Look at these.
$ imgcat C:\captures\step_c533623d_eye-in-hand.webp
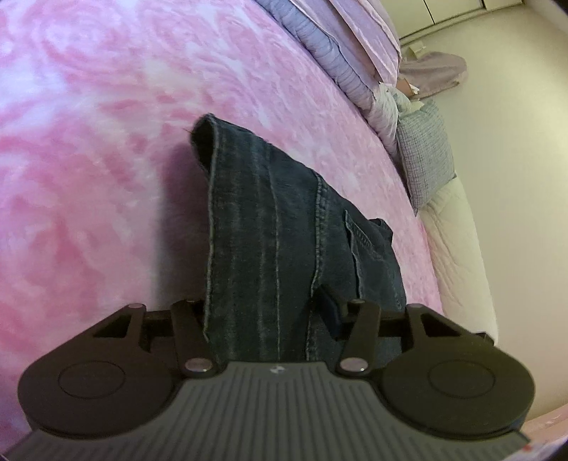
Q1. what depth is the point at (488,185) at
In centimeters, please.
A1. Close to 112.3 cm.

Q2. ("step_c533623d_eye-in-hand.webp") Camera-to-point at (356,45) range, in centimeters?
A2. The depth is 53.1 cm.

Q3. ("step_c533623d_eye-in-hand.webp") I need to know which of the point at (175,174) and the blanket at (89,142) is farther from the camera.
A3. Looks like the point at (175,174).

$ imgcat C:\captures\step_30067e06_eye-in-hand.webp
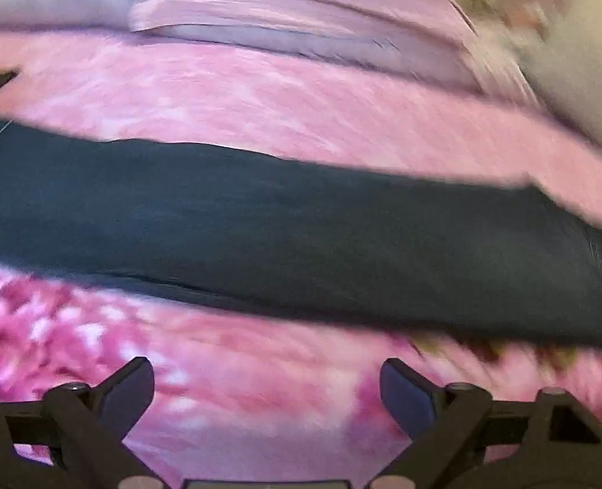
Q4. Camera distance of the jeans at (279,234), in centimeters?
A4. I'd estimate 34.5 cm.

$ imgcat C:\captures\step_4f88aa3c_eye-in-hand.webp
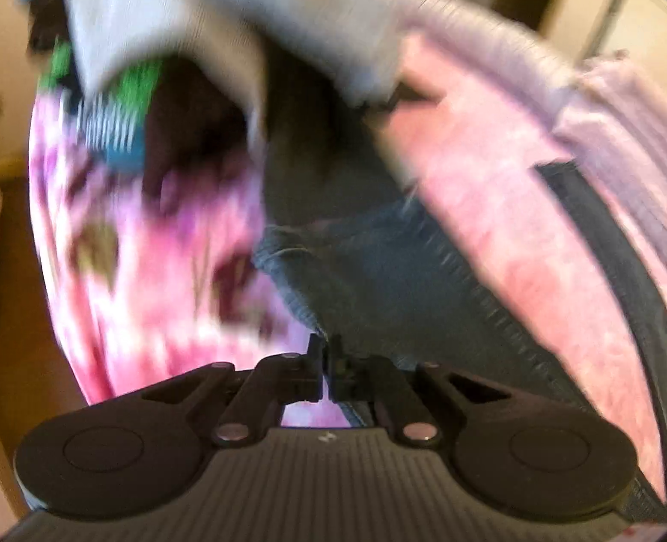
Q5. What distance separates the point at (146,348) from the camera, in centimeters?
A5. About 17.7 cm from the camera.

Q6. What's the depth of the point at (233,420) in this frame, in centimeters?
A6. Roughly 6.5 cm.

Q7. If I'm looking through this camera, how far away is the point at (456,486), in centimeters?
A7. It's 4.5 cm away.

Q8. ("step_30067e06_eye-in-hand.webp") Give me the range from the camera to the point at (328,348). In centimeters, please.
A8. Roughly 28.4 cm.

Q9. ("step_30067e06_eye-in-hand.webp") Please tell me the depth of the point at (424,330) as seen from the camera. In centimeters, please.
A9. I'd estimate 31.6 cm.

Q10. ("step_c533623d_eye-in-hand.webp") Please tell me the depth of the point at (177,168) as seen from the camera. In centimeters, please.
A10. Depth: 14.9 cm.

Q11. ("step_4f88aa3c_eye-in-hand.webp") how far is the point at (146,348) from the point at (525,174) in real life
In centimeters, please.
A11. Around 51.6 cm, point to point.

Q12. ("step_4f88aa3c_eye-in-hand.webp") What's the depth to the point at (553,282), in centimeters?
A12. Estimated at 30.0 cm.

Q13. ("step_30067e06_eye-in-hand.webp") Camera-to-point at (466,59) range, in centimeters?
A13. The camera is 90.7 cm from the point at (466,59).

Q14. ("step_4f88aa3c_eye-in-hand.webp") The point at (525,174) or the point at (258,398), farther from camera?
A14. The point at (525,174) is deeper.

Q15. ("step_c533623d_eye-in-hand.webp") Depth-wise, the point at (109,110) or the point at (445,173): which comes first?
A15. I'd say the point at (109,110).

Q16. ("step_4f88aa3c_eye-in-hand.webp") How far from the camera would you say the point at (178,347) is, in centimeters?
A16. About 18.3 cm from the camera.

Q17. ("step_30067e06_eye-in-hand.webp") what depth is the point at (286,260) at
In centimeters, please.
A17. It's about 32.6 cm away.

